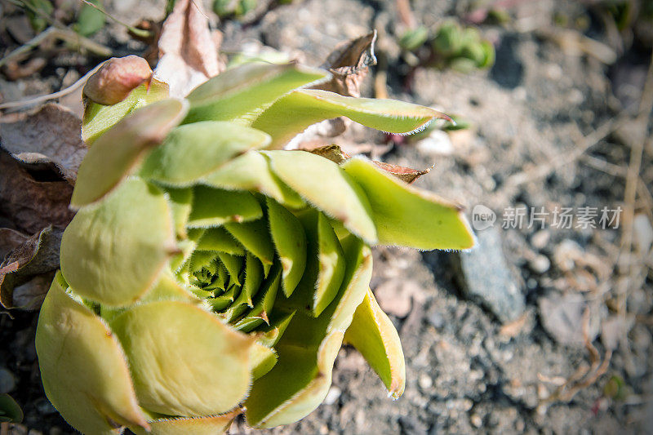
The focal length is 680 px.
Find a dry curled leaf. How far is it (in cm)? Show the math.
Pixel: (387, 167)
Opposite edges: (310, 149), (428, 172)
Size in pixels = √((428 − 310)² + (172 − 149)²) = 120 px
True size ≈ 2.2 cm
Distance = focal length × true size ÷ size in pixels = 680 × 2.2 ÷ 120 = 12.5 cm
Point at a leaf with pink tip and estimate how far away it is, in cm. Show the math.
Pixel: (335, 107)
Opposite edges: (253, 122), (446, 115)
Size in pixels = √((446 − 253)² + (122 − 115)²) = 193 px
True size ≈ 3.3 cm
Distance = focal length × true size ÷ size in pixels = 680 × 3.3 ÷ 193 = 11.6 cm
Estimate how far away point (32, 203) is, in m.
0.140
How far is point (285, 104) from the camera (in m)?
0.120
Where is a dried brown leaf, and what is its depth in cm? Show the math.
Pixel: (350, 65)
Opposite edges: (332, 91), (375, 30)
Size in pixels = √((375 − 332)² + (91 − 30)²) = 75 px
True size ≈ 1.6 cm
Distance = focal length × true size ÷ size in pixels = 680 × 1.6 ÷ 75 = 14.5 cm
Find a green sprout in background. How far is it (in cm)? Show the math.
Pixel: (451, 46)
Opposite edges: (401, 37), (494, 55)
Size in pixels = √((494 − 401)² + (55 − 37)²) = 95 px
True size ≈ 2.6 cm
Distance = focal length × true size ÷ size in pixels = 680 × 2.6 ÷ 95 = 18.6 cm
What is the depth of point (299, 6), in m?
0.190
